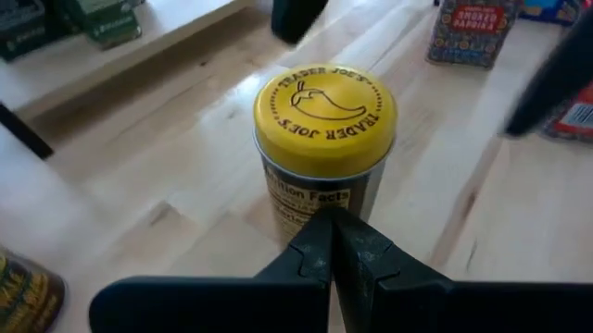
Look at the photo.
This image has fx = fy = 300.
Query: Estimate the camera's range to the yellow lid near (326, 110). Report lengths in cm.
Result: 10
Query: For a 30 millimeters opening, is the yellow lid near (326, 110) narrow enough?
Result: no
